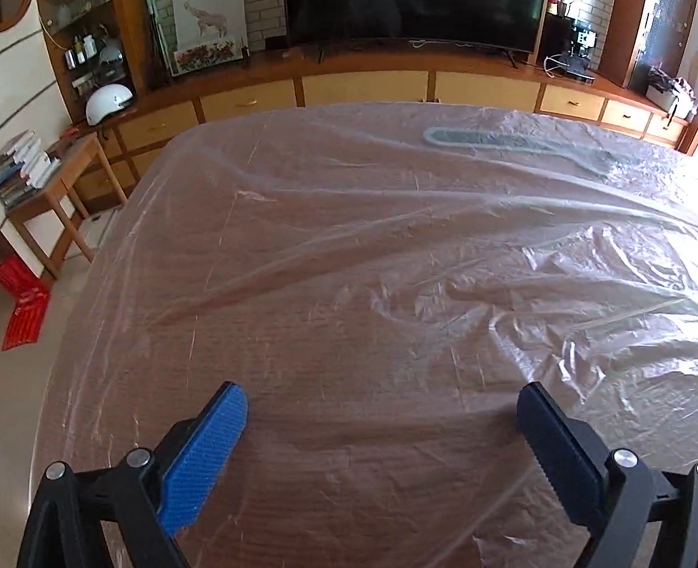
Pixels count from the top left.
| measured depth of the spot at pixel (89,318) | 144 millimeters |
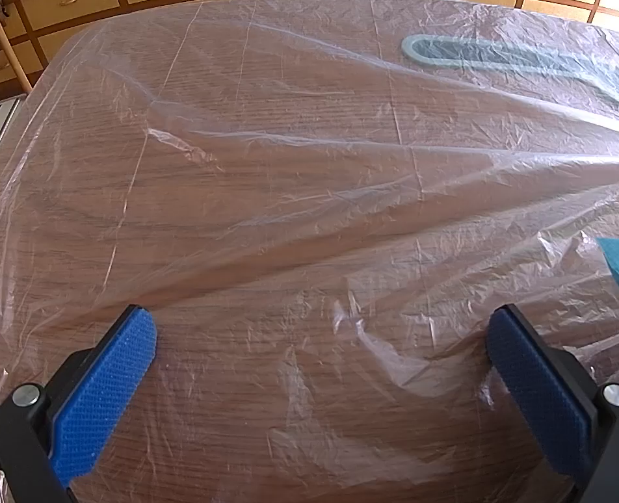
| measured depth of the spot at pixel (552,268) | 123 millimeters |
